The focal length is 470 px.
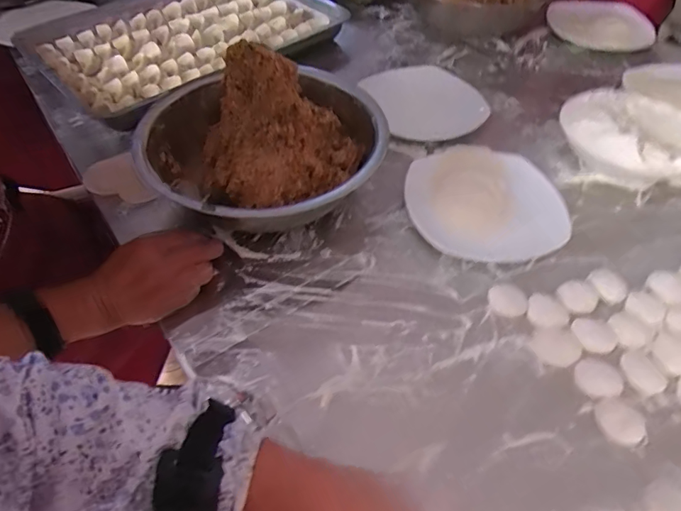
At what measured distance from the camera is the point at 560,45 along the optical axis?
89.3cm

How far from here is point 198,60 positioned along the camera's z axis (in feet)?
2.47

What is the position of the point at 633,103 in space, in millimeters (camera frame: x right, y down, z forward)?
(397, -206, 653)

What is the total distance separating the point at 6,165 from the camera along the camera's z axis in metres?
0.72

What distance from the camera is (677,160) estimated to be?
0.56 m

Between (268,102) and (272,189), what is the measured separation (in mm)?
100

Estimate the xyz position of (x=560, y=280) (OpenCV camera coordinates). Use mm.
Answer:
(234, 27, 510)

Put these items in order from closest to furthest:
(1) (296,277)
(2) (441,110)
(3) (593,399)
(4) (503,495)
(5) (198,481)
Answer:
(5) (198,481)
(4) (503,495)
(3) (593,399)
(1) (296,277)
(2) (441,110)

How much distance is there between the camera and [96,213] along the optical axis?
2.425 ft

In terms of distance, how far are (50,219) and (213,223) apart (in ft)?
1.14

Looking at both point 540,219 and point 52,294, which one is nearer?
point 52,294

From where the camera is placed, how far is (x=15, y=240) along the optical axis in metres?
0.70

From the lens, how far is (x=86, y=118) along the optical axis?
2.131ft

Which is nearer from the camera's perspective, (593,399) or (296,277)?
(593,399)

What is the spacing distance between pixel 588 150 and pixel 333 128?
309 millimetres

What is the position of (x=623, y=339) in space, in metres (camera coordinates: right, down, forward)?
(0.273, 0.081, 0.464)

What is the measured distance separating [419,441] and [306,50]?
0.70 m

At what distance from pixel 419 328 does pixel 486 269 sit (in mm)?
110

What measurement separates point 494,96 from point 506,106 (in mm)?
33

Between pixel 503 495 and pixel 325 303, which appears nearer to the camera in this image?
pixel 503 495

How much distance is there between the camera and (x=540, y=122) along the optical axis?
71.2cm

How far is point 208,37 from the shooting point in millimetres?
813

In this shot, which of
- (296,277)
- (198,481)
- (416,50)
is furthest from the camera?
(416,50)
